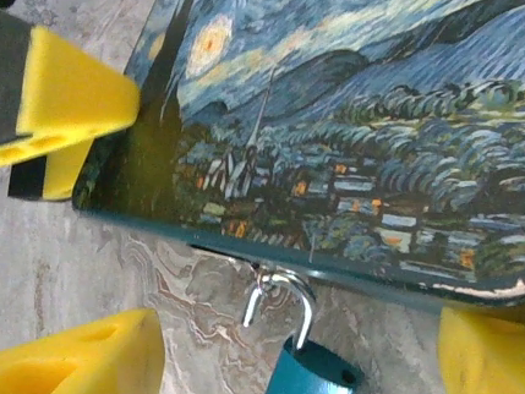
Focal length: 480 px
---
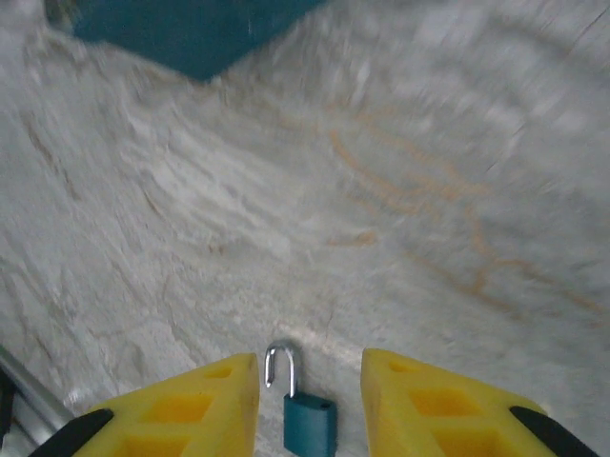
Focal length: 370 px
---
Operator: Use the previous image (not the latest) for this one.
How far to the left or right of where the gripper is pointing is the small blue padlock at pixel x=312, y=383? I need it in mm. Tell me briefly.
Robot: Should be 4 mm right.
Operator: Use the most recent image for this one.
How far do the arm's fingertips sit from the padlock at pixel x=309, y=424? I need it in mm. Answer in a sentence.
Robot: It measures 87 mm.
